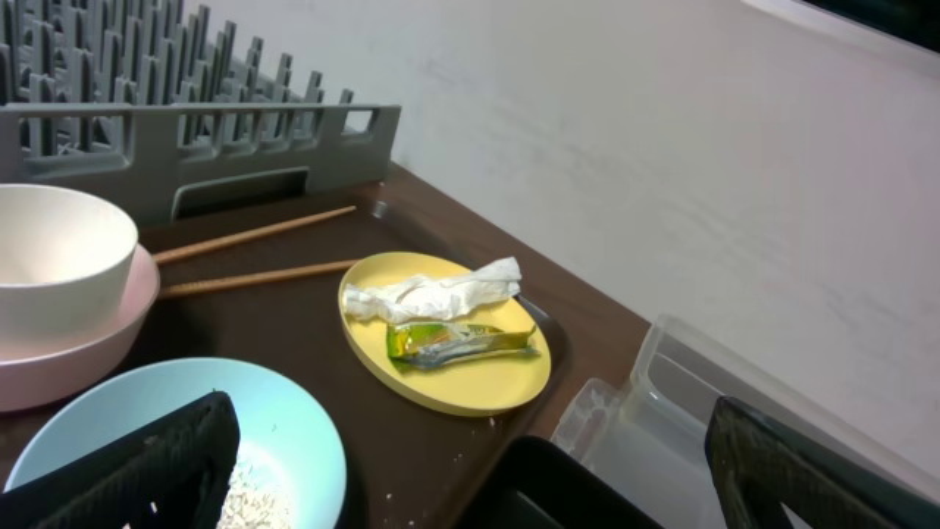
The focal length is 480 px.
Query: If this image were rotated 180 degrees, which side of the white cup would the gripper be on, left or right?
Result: Left.
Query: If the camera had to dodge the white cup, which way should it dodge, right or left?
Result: Right.
